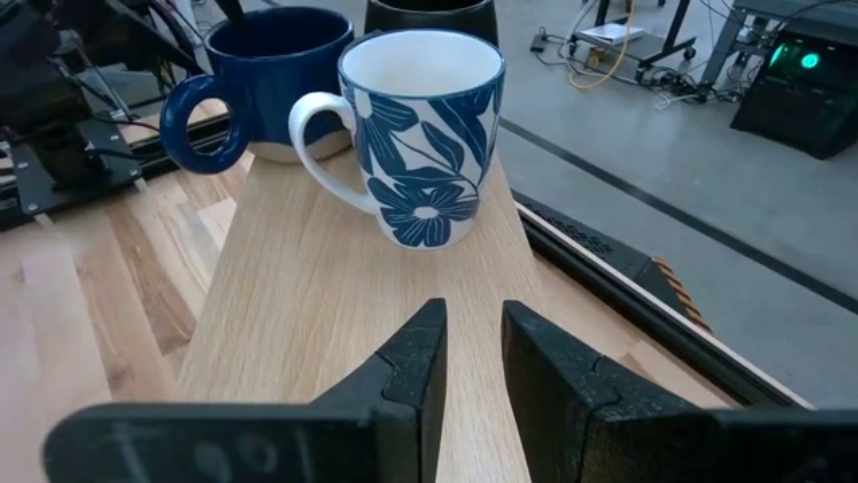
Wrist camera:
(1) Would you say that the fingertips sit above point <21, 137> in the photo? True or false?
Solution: False.
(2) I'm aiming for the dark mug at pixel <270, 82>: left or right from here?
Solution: The dark mug at pixel <270, 82>? left.
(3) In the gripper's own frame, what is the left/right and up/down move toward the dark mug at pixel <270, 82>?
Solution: The gripper should go 11.1 centimeters to the left and 5.7 centimeters up.
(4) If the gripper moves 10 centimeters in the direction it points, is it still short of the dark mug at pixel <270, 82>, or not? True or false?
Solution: True
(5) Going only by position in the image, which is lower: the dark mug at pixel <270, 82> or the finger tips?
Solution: The finger tips are lower in the image.
